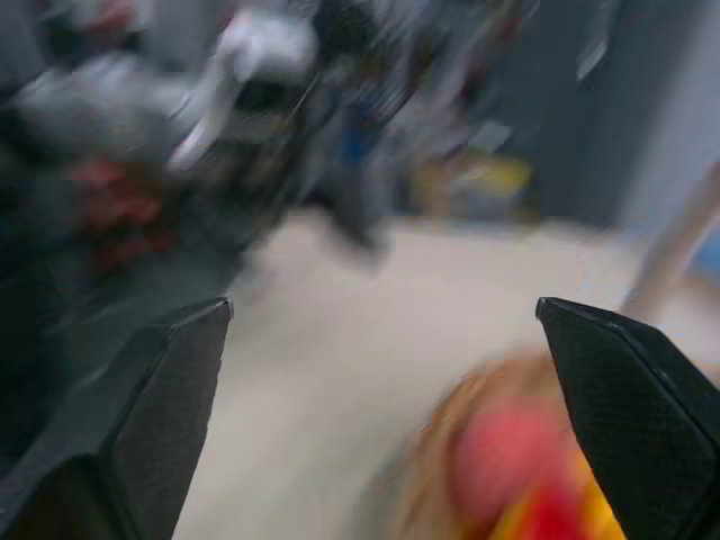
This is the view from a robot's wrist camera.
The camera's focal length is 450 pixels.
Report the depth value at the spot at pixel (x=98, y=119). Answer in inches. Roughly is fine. 11 inches.
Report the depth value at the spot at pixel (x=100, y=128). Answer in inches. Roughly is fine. 11 inches.
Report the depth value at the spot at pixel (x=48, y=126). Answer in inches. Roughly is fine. 11 inches.
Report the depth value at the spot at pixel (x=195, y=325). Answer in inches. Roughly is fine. 3 inches.
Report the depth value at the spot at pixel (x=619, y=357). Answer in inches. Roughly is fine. 3 inches.
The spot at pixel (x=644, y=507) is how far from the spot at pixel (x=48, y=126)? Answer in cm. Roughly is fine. 35 centimetres.
